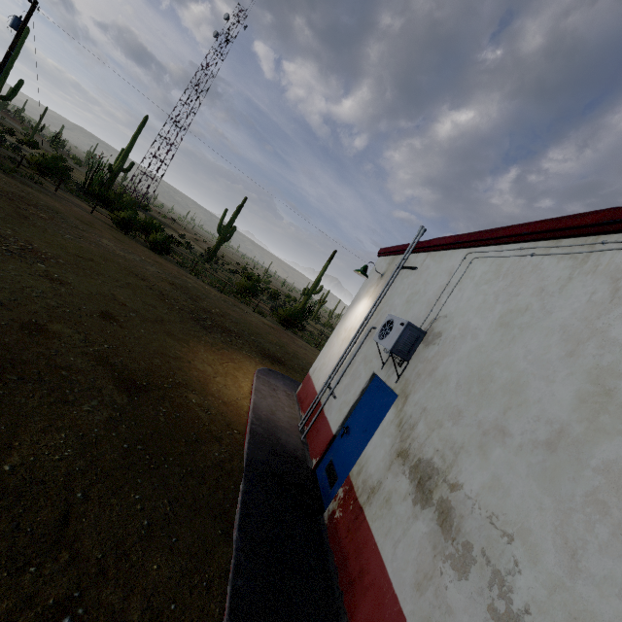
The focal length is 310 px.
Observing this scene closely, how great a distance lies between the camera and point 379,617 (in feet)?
9.89

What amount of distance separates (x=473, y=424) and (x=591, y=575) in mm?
1397

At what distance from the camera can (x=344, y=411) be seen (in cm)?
595

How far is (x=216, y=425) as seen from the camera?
554 centimetres

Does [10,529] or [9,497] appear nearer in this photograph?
[10,529]

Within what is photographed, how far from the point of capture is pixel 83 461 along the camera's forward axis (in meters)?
3.35

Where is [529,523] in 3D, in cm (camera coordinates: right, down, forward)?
(164, 159, 233)

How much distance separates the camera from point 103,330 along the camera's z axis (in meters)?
6.31

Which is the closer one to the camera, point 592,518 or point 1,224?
point 592,518

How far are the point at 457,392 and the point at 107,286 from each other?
30.0 feet

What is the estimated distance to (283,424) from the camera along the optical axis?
698 centimetres

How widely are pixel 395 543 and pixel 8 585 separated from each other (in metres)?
3.26

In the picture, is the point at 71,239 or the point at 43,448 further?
the point at 71,239

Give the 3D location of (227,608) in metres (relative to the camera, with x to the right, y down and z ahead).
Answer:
(-0.75, 2.69, 2.81)

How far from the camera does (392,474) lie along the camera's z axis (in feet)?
12.8

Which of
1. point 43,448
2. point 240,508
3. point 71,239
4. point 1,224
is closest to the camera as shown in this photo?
point 43,448

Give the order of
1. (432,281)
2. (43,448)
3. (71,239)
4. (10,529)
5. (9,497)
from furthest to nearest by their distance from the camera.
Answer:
1. (71,239)
2. (432,281)
3. (43,448)
4. (9,497)
5. (10,529)

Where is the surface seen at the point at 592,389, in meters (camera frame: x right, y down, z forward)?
(2.20, 0.61, 2.43)

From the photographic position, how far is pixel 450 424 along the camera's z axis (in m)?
3.50

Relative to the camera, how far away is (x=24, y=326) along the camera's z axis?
199 inches

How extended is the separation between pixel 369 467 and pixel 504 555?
2.13 m

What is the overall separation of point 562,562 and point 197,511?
135 inches

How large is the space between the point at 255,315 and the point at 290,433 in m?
13.9
